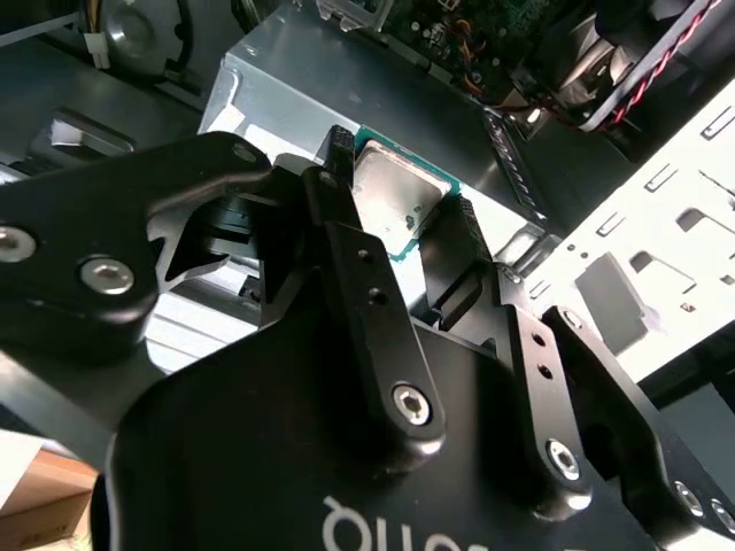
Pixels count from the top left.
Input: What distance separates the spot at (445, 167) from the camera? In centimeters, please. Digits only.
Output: 17.7
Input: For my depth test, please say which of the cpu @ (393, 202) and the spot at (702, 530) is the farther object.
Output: cpu @ (393, 202)
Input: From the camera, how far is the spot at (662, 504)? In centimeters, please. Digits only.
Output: 8.7
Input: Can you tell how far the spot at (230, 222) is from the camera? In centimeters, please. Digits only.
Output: 10.7
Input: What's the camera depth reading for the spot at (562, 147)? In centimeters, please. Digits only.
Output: 22.7
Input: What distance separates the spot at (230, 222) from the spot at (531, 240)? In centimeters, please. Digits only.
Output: 13.0
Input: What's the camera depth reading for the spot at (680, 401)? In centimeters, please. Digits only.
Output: 173.0
